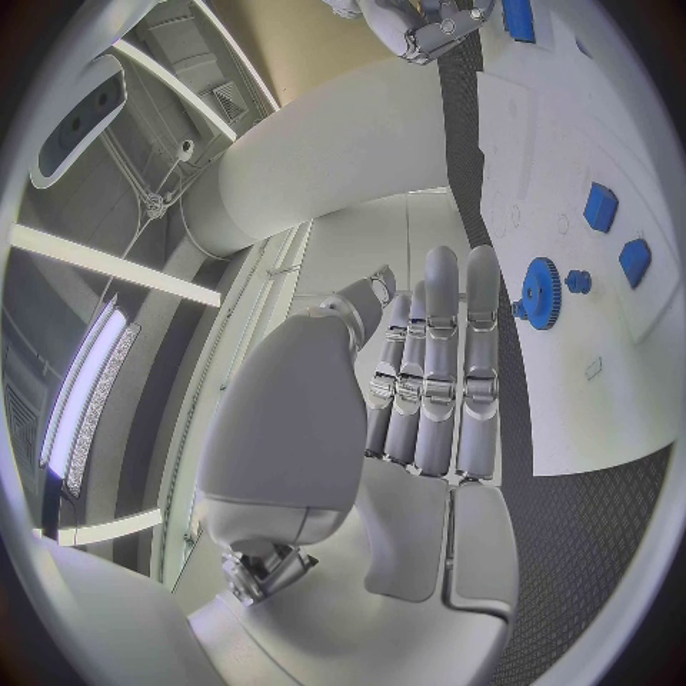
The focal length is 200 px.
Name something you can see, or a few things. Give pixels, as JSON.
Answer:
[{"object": "white beam", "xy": [109, 265]}]

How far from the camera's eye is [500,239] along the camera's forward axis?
0.23 metres

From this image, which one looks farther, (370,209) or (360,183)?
(370,209)

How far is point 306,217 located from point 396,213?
2.610 ft

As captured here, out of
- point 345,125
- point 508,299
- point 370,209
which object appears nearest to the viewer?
point 508,299

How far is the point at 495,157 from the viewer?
0.616 ft

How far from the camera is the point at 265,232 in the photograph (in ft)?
4.61

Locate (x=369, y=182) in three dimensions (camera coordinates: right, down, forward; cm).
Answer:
(13.1, -73.3, 95.2)

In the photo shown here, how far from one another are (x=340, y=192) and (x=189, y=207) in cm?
144.7

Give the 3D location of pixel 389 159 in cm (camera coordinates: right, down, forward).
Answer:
(22.3, -76.6, 82.2)

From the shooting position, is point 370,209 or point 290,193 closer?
point 290,193

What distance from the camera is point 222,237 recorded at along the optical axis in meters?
1.45

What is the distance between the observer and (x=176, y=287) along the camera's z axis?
1.01 metres

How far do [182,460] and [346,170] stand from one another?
212.3cm

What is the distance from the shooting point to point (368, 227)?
1.58 meters

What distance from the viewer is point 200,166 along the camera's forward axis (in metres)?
1.36

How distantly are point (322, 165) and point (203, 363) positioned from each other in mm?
1589

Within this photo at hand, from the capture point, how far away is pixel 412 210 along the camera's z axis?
4.799ft
